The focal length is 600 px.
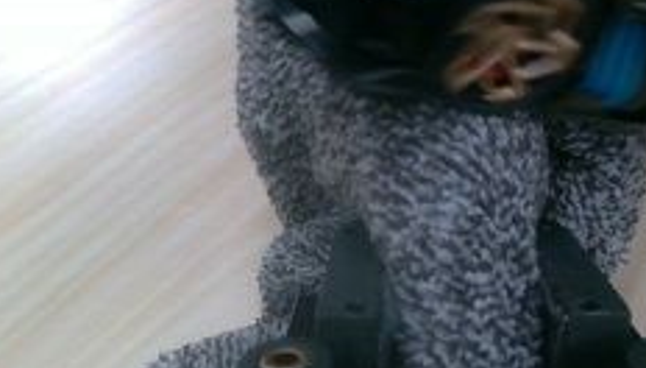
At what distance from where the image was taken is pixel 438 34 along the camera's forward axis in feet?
0.225

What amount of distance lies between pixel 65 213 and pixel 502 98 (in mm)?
131

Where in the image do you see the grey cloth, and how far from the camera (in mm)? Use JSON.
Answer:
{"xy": [469, 255], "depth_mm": 72}

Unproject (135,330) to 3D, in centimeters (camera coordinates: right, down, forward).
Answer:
(-4.5, 3.6, 14.9)

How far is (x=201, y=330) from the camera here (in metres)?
0.149

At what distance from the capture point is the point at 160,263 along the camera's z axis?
0.522 feet

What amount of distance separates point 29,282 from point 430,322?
0.124 m

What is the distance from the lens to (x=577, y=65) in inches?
2.95

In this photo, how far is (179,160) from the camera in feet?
0.583

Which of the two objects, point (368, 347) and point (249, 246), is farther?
point (249, 246)

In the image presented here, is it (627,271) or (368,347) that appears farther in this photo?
(627,271)

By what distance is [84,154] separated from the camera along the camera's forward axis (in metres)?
0.180

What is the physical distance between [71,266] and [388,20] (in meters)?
0.121

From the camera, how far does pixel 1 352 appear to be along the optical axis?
147 millimetres

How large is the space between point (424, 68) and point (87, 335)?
0.114 metres

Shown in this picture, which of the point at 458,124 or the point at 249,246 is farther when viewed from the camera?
the point at 249,246

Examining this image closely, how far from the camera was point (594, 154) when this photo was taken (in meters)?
0.092

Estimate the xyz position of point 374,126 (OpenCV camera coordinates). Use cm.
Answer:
(0.7, -0.8, 8.2)
